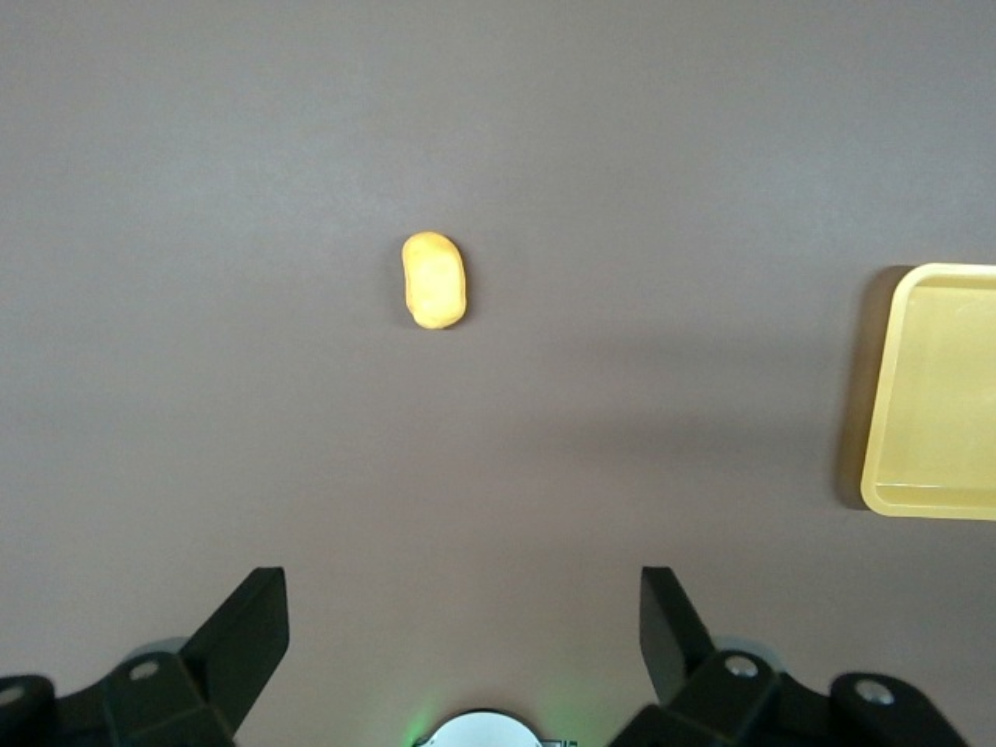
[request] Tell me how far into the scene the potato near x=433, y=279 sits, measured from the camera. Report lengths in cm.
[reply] From the lens, the potato near x=433, y=279 is about 55.6 cm away.
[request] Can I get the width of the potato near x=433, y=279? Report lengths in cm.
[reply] The physical width of the potato near x=433, y=279 comes out to 6.0 cm.
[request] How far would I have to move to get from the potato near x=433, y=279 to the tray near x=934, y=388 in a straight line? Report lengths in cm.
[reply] The vector from the potato near x=433, y=279 to the tray near x=934, y=388 has a length of 52.2 cm.
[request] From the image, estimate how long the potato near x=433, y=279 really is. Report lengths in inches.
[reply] In real life, the potato near x=433, y=279 is about 3.6 in long.
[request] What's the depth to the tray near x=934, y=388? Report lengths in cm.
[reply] Seen from the camera, the tray near x=934, y=388 lies at a depth of 61.5 cm.
